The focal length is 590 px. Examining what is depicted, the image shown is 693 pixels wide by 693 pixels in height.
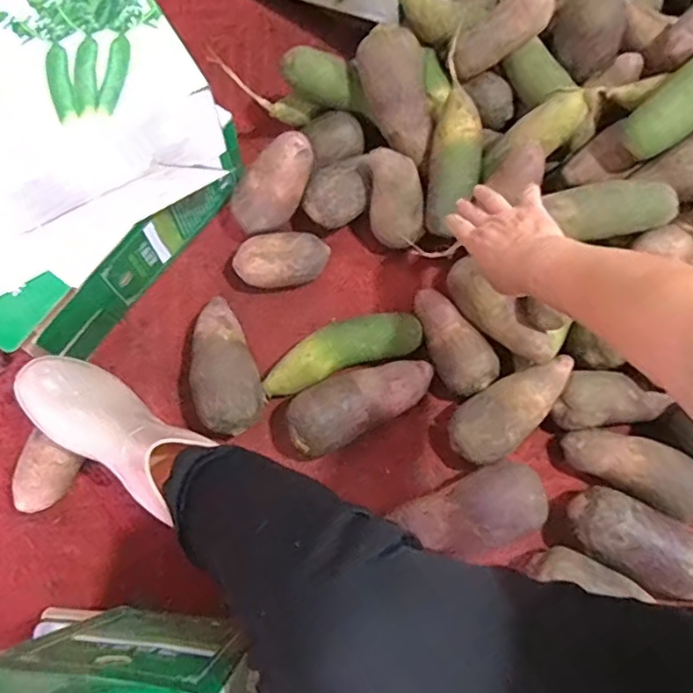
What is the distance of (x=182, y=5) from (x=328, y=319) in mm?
540

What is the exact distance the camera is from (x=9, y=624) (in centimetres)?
64.1

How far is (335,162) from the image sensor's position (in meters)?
0.717

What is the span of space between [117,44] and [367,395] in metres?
0.424

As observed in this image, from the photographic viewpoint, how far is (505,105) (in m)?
0.772

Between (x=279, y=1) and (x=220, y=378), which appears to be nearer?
(x=220, y=378)

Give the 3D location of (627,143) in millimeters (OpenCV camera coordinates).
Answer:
(307, -222, 649)

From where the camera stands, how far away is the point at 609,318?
0.391 metres

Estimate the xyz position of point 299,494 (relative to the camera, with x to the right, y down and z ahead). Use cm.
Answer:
(-3.6, 11.2, 44.7)

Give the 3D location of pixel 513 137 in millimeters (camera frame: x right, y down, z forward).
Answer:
(197, -247, 698)

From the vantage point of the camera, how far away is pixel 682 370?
334 millimetres

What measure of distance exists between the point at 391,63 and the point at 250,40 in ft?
0.932

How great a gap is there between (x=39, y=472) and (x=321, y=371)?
0.330 m

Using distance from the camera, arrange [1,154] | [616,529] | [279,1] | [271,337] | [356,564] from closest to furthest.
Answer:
[356,564] < [1,154] < [616,529] < [271,337] < [279,1]

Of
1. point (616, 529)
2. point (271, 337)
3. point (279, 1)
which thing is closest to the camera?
point (616, 529)

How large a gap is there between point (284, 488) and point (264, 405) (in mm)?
262

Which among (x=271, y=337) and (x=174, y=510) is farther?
(x=271, y=337)

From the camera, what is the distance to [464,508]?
628 mm

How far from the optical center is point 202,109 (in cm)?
52.1

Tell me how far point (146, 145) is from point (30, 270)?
0.188 meters

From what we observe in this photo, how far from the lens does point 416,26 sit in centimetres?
71.8

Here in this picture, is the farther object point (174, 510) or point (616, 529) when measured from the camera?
point (616, 529)

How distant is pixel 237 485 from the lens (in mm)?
455
